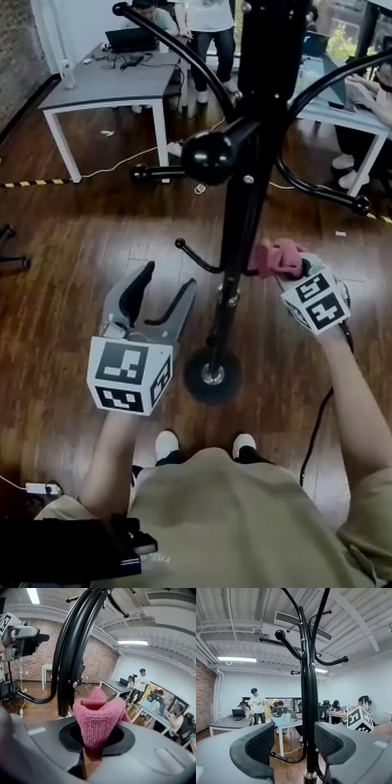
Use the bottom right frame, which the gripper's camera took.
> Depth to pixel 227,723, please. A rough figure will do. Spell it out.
One hundred seven centimetres
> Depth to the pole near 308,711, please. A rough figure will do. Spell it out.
Nineteen centimetres
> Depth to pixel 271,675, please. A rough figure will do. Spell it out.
Three hundred fifty-eight centimetres
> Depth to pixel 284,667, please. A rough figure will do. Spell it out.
Three hundred thirty-nine centimetres
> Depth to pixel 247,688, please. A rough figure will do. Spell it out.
Three hundred two centimetres
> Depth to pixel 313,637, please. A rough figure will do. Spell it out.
Nineteen centimetres
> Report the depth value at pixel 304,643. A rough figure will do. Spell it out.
Twenty-two centimetres
